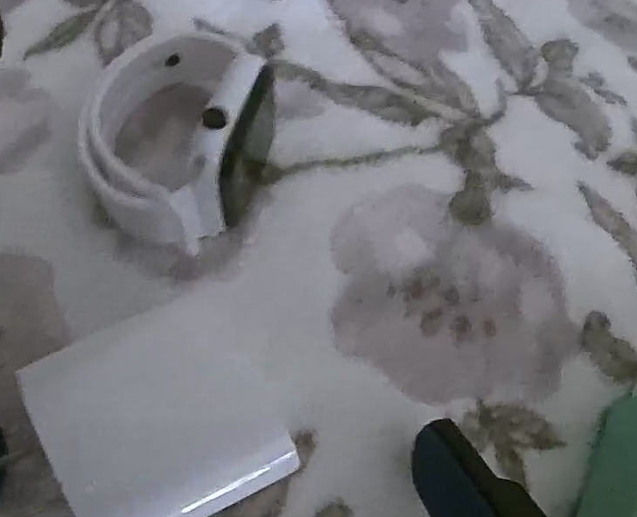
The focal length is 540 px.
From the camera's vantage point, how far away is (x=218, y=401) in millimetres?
93

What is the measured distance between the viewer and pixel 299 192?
144 mm

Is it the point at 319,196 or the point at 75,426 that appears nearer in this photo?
the point at 75,426

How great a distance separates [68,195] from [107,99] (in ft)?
0.091

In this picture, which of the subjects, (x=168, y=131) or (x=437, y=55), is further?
(x=437, y=55)

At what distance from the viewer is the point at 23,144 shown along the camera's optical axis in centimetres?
13.3

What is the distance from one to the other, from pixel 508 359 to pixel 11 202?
139 mm

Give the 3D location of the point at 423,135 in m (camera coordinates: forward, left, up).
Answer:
(0.160, -0.033, 0.037)

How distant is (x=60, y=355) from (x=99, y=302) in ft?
0.099

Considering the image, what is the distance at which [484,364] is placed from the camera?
0.135 meters

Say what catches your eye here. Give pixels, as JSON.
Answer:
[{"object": "watch", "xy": [178, 134]}]

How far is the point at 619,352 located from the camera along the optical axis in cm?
14.6

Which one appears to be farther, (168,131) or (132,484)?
(168,131)

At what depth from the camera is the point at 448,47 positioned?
0.593 feet

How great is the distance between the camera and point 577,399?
137mm

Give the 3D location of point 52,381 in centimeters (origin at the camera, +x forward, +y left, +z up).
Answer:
(8.9, 4.8, -2.3)

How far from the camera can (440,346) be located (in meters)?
0.135

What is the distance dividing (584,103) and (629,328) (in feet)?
0.287
